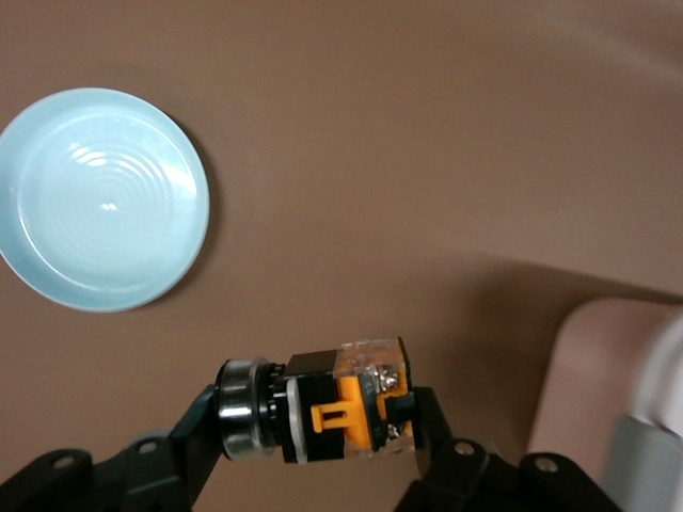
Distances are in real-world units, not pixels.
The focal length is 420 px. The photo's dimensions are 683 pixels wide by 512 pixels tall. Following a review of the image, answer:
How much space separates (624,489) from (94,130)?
0.457m

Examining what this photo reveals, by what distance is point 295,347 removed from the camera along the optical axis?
37.4 cm

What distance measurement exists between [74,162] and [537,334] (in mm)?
437

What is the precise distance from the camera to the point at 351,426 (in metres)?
0.134

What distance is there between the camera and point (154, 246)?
0.357m

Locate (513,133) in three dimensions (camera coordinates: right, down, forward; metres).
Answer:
(0.150, -0.113, 0.366)

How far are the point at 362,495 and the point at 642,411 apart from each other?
0.254 meters

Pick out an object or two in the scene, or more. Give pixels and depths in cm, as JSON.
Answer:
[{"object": "blue plate", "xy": [101, 198], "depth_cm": 35.3}, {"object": "switch", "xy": [348, 412], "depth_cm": 13.4}]

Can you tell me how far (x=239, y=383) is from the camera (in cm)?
14.0

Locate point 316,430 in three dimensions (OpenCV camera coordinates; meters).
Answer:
(-0.009, 0.055, 0.134)

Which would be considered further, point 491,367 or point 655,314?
point 491,367

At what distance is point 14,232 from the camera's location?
1.135ft

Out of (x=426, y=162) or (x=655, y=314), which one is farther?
(x=426, y=162)

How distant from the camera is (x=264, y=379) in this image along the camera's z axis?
0.144 meters

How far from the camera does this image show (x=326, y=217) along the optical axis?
366 mm

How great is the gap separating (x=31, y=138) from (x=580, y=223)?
0.480m

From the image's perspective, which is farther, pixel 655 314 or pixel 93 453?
pixel 93 453

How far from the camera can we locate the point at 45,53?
0.347m
